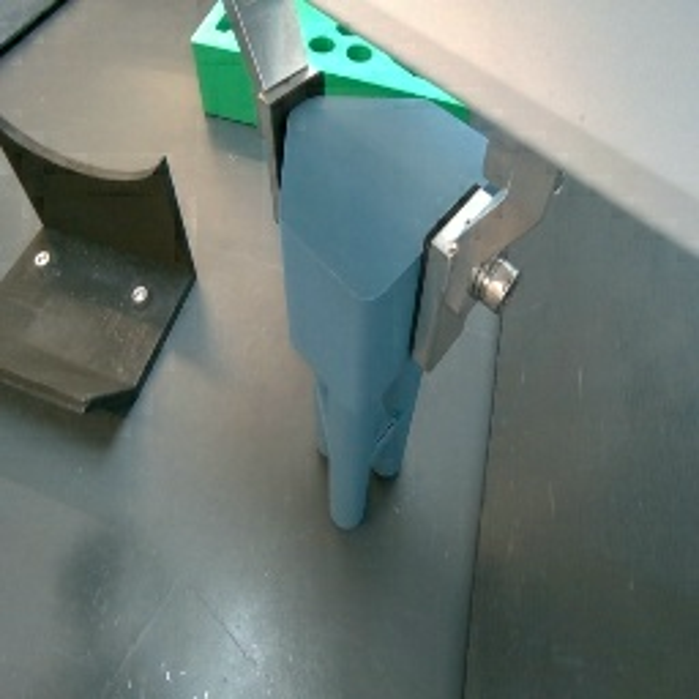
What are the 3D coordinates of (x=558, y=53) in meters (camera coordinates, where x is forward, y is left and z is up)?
(0.061, -0.032, 0.032)

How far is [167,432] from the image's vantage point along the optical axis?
0.805 ft

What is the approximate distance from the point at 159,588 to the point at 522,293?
0.247 m

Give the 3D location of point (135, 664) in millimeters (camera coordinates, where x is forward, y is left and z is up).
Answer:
(194, 95, -109)

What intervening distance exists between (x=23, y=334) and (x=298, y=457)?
18.4 cm

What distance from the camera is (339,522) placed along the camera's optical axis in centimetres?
21.9

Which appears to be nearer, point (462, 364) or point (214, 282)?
point (462, 364)

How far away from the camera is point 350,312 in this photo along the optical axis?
114mm

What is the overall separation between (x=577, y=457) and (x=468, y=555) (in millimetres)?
66

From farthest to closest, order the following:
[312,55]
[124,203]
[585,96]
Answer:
1. [312,55]
2. [124,203]
3. [585,96]

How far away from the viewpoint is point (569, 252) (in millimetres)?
263

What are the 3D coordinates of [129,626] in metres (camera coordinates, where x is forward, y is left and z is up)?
(0.201, 0.101, -0.099)

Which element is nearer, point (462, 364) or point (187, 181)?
point (462, 364)

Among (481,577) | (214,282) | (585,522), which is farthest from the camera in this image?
(214,282)

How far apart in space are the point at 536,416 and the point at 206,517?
180 mm

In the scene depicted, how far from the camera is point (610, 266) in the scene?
0.235 meters

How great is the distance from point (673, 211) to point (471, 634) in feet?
0.592

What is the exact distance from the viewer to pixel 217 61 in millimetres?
348

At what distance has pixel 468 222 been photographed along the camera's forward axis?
11.5cm

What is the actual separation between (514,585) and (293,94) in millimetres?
180

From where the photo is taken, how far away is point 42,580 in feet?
0.684

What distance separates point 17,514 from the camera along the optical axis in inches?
8.74

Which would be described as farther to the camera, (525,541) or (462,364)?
(462,364)
